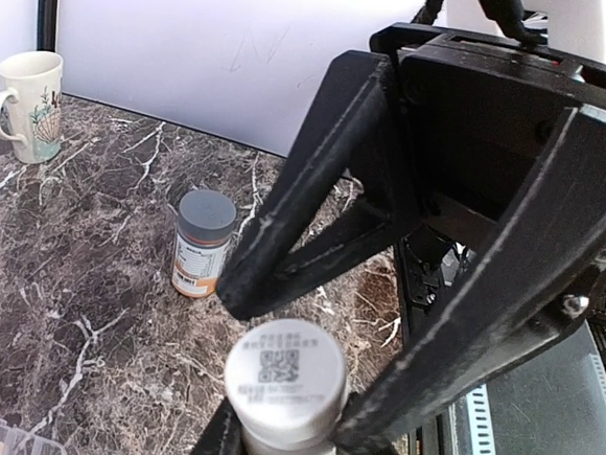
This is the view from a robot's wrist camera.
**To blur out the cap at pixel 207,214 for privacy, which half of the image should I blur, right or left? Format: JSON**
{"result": "left"}

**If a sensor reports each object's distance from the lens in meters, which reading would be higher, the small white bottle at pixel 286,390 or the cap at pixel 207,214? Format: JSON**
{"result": "the cap"}

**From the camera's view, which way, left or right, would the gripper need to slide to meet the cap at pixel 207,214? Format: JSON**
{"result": "left"}

